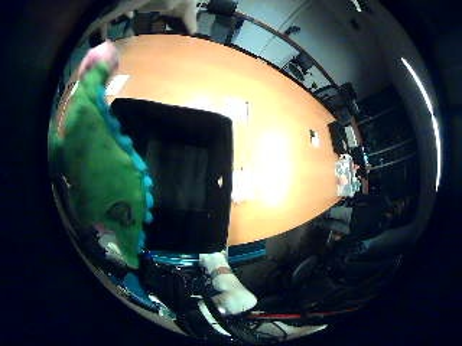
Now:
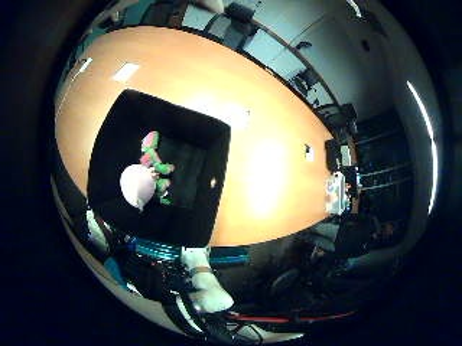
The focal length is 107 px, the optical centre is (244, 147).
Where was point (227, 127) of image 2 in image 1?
[228, 121]
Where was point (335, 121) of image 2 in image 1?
[336, 103]
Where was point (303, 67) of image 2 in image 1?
[296, 52]
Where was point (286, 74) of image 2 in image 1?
[279, 61]
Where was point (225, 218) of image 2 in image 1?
[238, 215]
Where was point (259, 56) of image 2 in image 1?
[249, 47]
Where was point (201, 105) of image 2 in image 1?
[198, 104]
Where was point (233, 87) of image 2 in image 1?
[227, 81]
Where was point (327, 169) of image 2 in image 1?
[333, 152]
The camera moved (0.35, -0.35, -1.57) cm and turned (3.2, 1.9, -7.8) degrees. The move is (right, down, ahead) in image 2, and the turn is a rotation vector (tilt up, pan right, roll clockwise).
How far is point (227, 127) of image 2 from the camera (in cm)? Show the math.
Same point in image 1: (228, 121)
Lens distortion: small
Corrected for the turn = (228, 121) rotated by (-3.2, -1.9, 7.8) degrees = (228, 125)
Parallax in y = 125 - 127 = -2 px, too small to triangulate
Depth: about 25.1 cm
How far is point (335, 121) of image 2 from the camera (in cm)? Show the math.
Same point in image 1: (336, 103)
Lens distortion: too large to triangulate
Depth: about 248.1 cm
